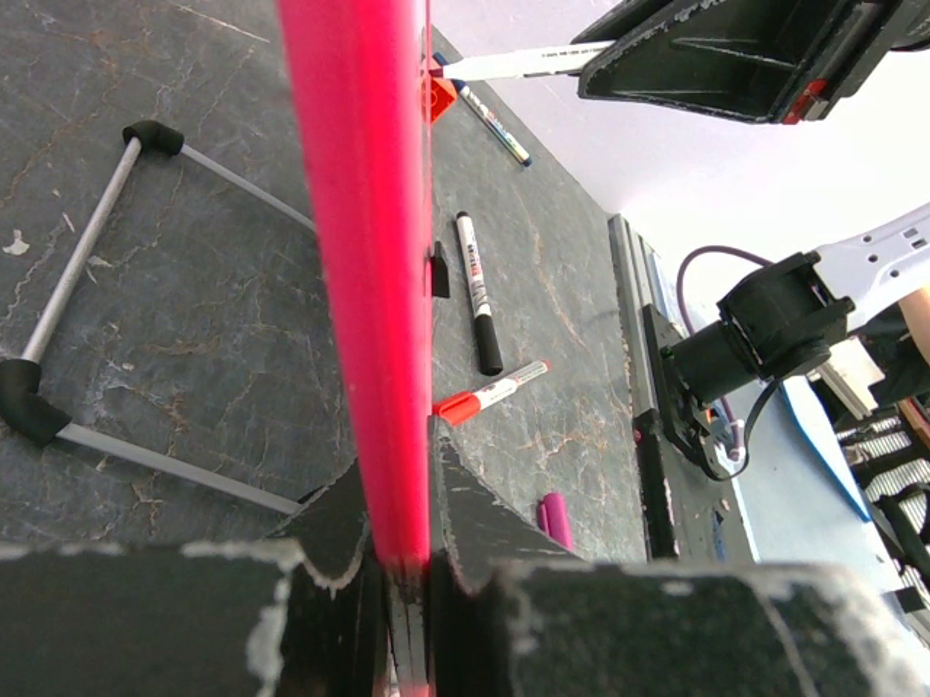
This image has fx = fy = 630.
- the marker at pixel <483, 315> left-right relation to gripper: right
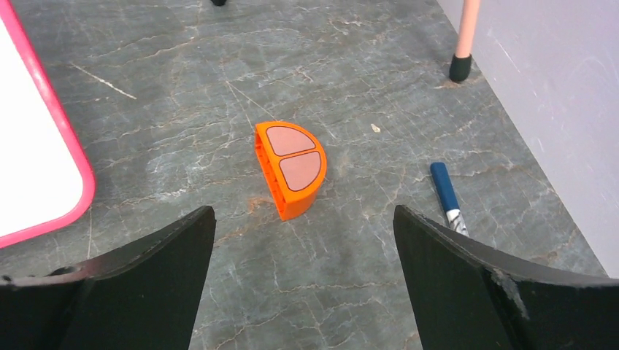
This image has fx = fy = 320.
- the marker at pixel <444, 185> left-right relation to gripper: right
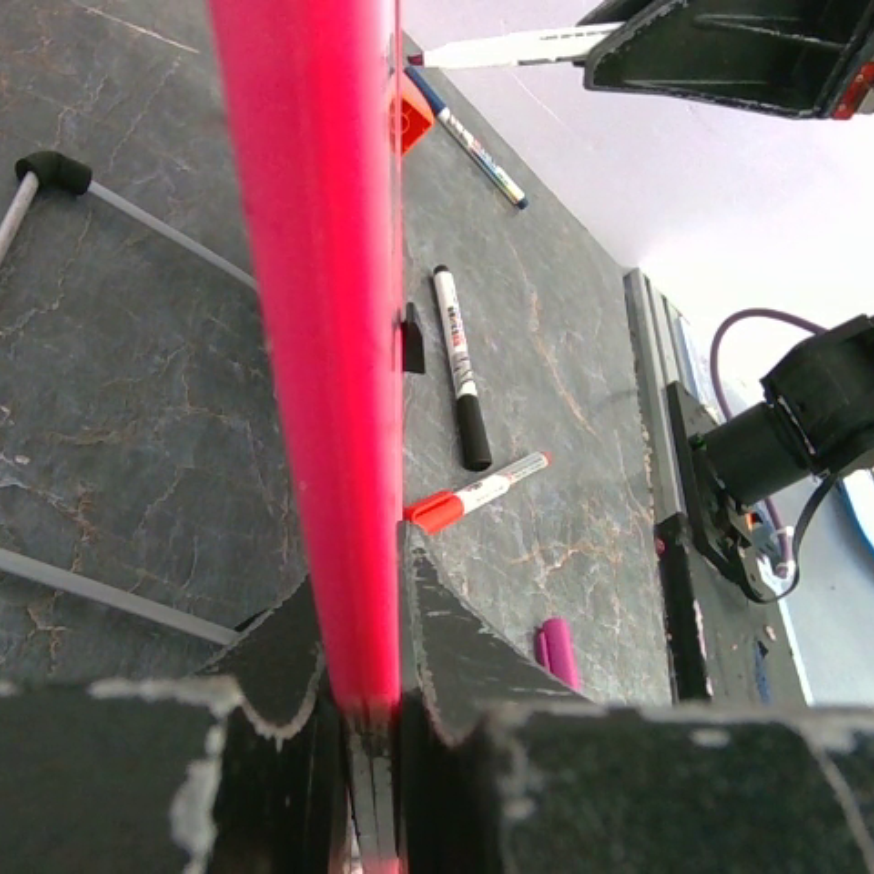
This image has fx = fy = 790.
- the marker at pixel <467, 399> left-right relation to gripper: right
